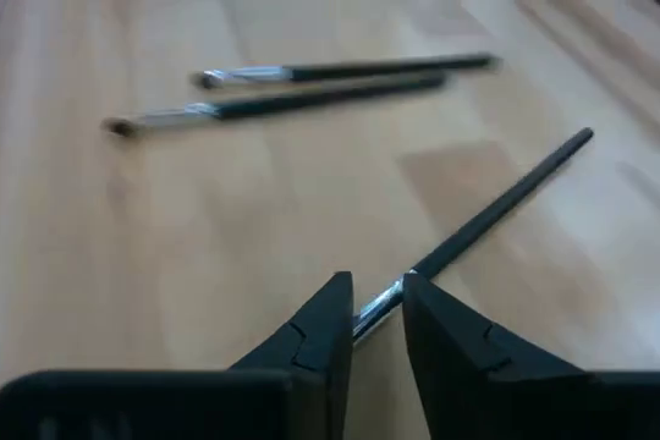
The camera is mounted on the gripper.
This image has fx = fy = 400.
Align with the slim makeup brush seen at (487, 219): left or right?
right
What's the distance from my viewpoint to the slim makeup brush seen at (487, 219)?
13.8 cm
